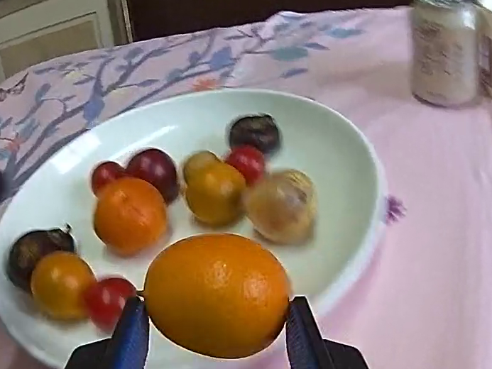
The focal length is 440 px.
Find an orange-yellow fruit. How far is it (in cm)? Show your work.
Location: (217, 292)
Edge pixels: (145, 276), (285, 311)
Size in pixels = sqrt((285 - 145)^2 + (311 - 276)^2) = 144 px
Physical size: about 4.1 cm
Distance = focal length * physical size / size in pixels = 440 * 4.1 / 144 = 12.5 cm
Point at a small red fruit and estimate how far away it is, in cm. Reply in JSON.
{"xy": [245, 158], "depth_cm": 28.2}
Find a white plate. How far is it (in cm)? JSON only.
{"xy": [324, 145], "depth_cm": 28.9}
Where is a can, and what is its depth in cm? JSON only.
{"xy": [442, 14], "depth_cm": 28.1}
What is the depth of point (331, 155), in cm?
28.1
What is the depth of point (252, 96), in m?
0.34
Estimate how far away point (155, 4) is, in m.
1.10
